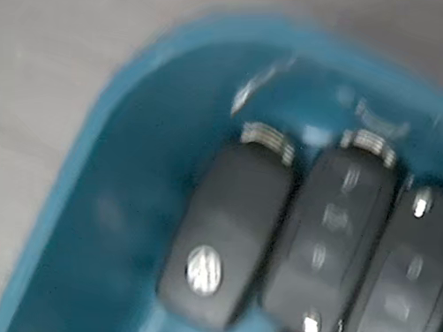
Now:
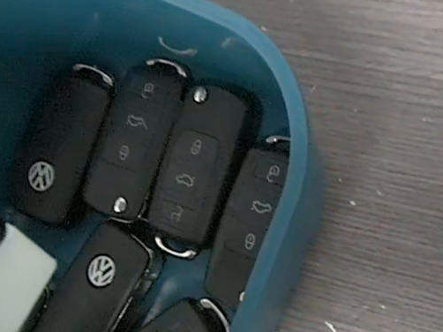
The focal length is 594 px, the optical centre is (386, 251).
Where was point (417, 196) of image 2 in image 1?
out of view
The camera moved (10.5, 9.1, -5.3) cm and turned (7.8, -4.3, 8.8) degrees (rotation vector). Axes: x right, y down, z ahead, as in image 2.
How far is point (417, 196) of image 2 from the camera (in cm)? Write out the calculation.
In image 1: out of view, so can't triangulate
Estimated depth ~ 24.6 cm
